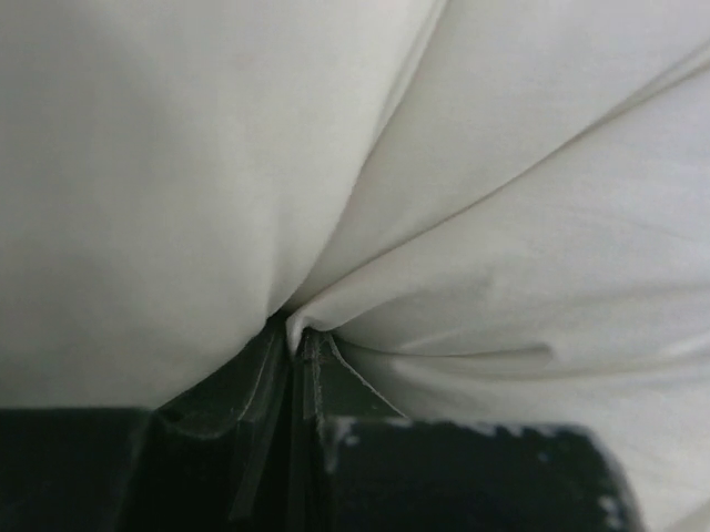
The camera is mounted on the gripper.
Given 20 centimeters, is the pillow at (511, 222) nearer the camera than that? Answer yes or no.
Yes.

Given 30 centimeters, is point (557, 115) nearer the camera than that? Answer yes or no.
Yes.

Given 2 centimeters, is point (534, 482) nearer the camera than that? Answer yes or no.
No.

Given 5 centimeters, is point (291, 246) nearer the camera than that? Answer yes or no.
No.

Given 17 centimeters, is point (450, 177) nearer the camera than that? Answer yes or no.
Yes.

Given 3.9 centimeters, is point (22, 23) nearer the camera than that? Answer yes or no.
No.

